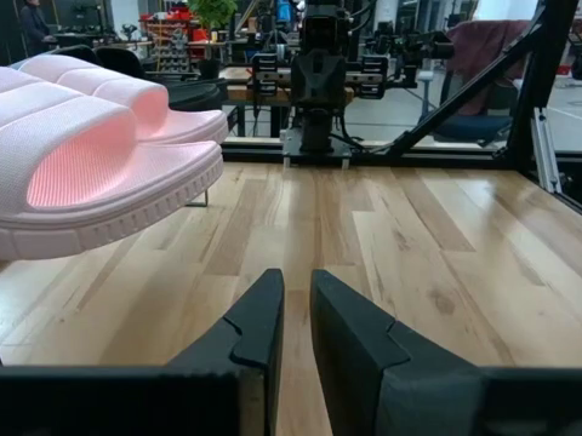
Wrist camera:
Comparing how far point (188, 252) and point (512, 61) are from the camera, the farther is point (512, 61).
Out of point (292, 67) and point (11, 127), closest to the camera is point (11, 127).
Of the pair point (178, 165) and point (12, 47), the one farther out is point (12, 47).
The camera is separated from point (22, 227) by six inches.
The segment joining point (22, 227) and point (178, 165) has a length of three inches.
